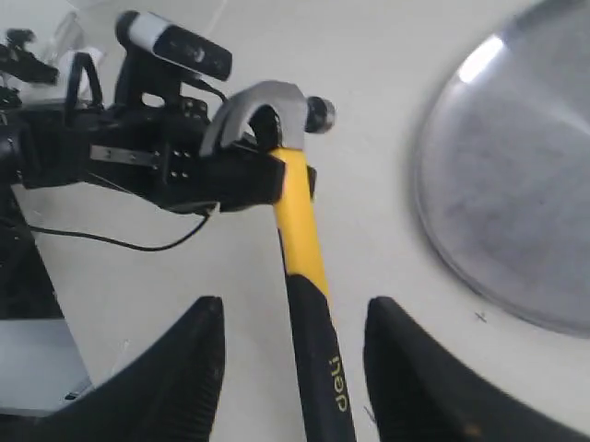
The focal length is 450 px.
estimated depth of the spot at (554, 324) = 10.8 inches
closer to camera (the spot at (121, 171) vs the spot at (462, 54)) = the spot at (121, 171)
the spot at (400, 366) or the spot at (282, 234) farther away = the spot at (282, 234)
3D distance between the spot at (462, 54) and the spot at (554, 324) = 9.9 inches
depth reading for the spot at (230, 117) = 9.7 inches
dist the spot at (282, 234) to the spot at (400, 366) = 6.3 inches
